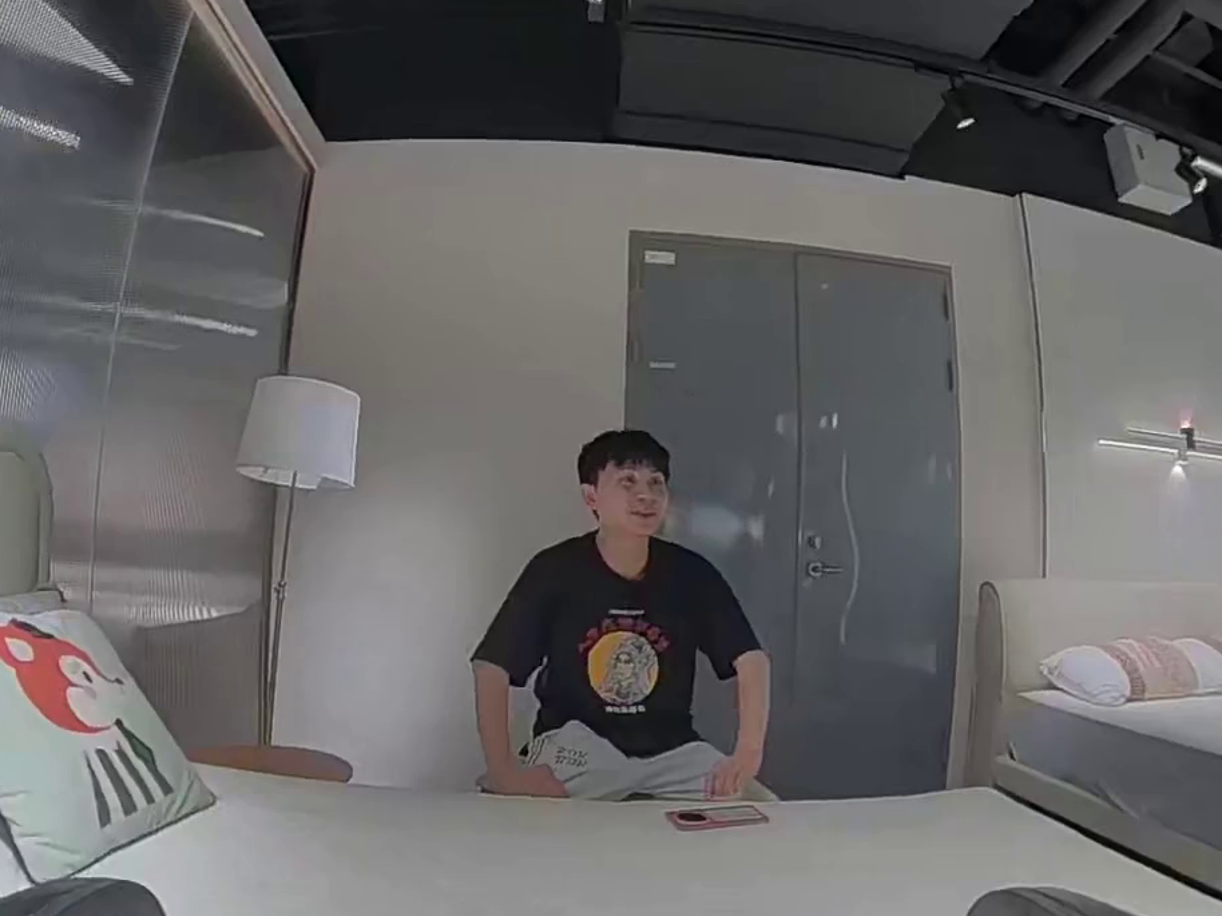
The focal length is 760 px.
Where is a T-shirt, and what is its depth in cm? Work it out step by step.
Pixel: (613, 647)
Opposite edges: (555, 727), (685, 546)
Apparent size = sqrt((685 - 555)^2 + (727 - 546)^2) = 223 px
Actual size ≈ 51.6 cm
Depth = focal length * actual size / apparent size = 760 * 51.6 / 223 = 175.9 cm
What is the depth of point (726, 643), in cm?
172.8
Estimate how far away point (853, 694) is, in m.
2.914
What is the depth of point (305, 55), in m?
2.998
